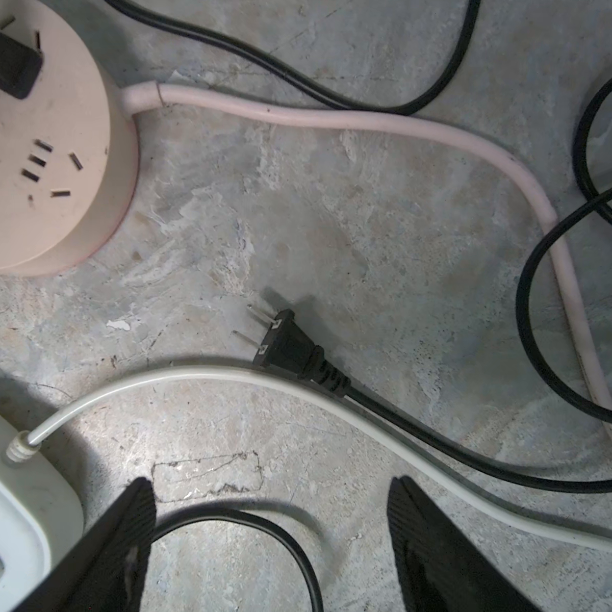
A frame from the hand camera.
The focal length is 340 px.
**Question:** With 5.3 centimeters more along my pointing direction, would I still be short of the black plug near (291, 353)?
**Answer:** yes

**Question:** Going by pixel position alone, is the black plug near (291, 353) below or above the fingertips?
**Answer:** above

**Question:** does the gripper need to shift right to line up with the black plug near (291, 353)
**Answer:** yes

